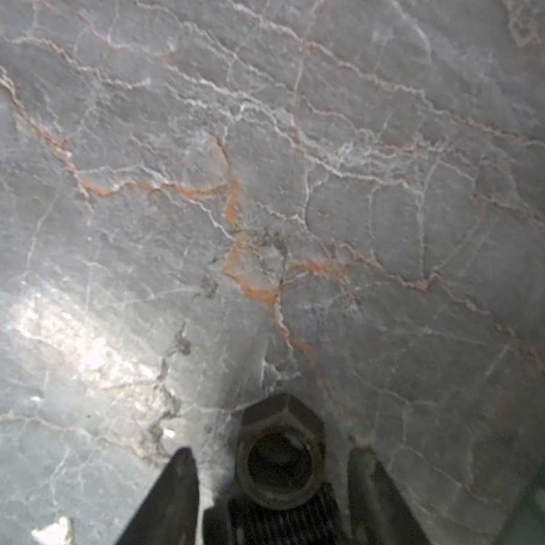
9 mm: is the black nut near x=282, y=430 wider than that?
yes
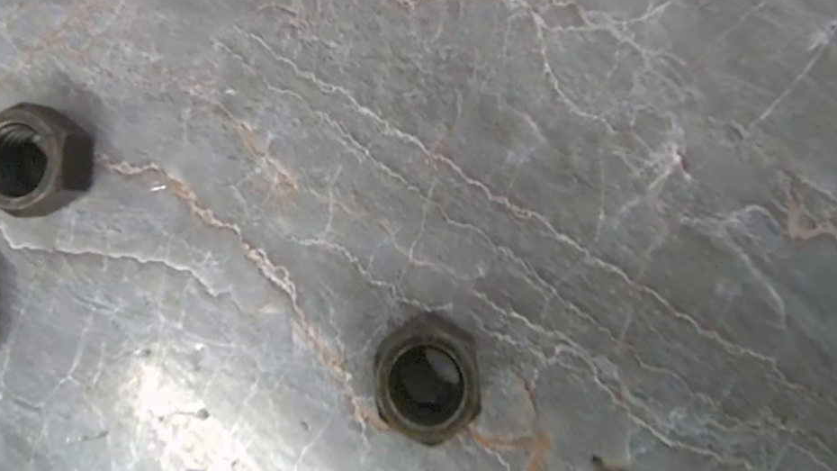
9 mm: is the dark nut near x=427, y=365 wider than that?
yes
